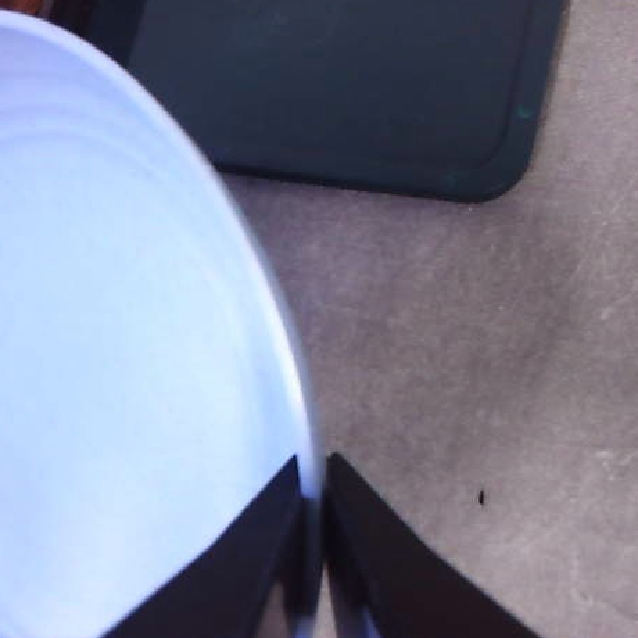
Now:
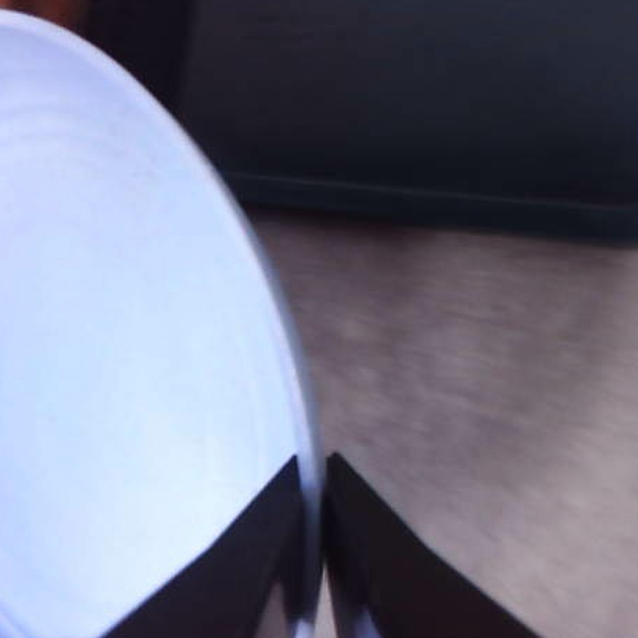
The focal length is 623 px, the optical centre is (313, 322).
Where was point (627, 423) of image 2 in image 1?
[466, 319]
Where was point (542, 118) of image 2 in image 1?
[417, 113]
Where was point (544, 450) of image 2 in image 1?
[410, 342]
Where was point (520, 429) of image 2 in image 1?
[394, 328]
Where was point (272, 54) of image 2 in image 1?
[215, 52]
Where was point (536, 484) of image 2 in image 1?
[403, 367]
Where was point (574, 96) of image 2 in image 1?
[438, 100]
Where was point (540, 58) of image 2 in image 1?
[416, 74]
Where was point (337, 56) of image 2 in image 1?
[269, 58]
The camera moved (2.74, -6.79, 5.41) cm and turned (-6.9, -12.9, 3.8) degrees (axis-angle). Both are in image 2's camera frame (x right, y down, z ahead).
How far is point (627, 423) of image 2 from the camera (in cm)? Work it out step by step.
In image 1: (466, 319)
Lens distortion: small
With the camera's turn undone = (466, 319) rotated by (6.9, 12.9, -3.8) degrees = (625, 224)
Shift in y = 224 - 423 = -199 px
Pixels from centre = 224 - 322 = -98 px
Depth = (focal length * move down - pixels from centre * move ahead) / shift = (623 * (-6.79) - (-98) * 5.41) / (-199) = (-4230.17 - (-530.18)) / (-199) = -3699.99 / (-199) = 18.6 cm
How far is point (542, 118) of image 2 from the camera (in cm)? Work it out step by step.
In image 1: (417, 113)
Lens distortion: small
With the camera's turn undone = (417, 113) rotated by (6.9, 12.9, -3.8) degrees = (560, -4)
Shift in y = -4 - 118 = -122 px
Pixels from centre = -4 - 322 = -326 px
Depth = (focal length * move down - pixels from centre * move ahead) / shift = (623 * (-6.79) - (-326) * 5.41) / (-122) = (-4230.17 - (-1763.66)) / (-122) = -2466.51 / (-122) = 20.2 cm
